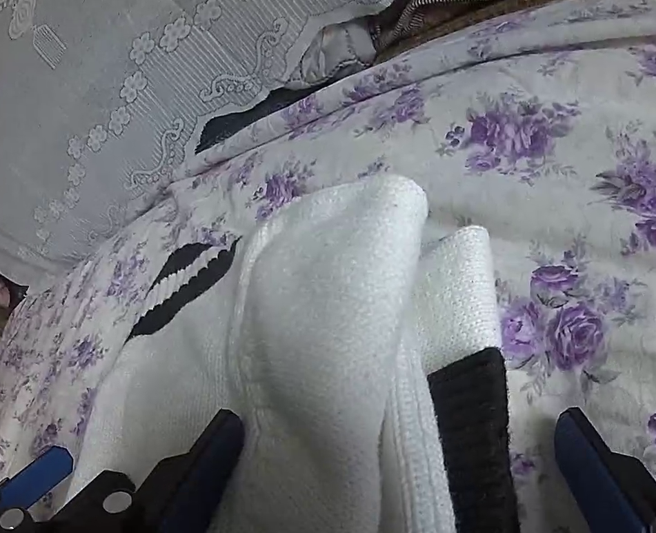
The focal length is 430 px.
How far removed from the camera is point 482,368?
0.347ft

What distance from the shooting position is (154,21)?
475 mm

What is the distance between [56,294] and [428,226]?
792mm

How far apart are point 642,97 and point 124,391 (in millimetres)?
256

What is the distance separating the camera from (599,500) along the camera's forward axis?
0.065m

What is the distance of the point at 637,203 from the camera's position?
0.123 metres

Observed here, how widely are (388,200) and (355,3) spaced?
0.377 metres

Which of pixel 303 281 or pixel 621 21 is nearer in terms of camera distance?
pixel 303 281

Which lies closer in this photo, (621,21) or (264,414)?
(264,414)

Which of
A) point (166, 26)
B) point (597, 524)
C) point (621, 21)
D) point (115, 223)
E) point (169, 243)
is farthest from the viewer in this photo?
point (115, 223)

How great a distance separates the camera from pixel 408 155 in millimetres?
214

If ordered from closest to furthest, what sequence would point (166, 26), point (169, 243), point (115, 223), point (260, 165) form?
point (260, 165)
point (169, 243)
point (166, 26)
point (115, 223)

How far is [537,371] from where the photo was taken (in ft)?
0.364

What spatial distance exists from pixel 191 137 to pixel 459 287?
55.5 centimetres

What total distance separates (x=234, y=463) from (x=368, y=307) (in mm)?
54

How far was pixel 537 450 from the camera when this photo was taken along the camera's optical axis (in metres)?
0.096

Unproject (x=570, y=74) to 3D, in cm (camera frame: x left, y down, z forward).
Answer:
(-11.3, -9.8, 16.8)

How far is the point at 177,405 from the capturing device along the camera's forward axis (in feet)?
0.439

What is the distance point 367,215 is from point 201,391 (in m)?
0.077

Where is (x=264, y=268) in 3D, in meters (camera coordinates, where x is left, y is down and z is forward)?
(0.020, 0.001, 0.133)

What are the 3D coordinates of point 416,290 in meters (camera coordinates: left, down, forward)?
(-0.029, 0.008, 0.138)

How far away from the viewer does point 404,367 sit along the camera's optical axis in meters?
0.103

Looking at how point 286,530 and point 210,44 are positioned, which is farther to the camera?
point 210,44
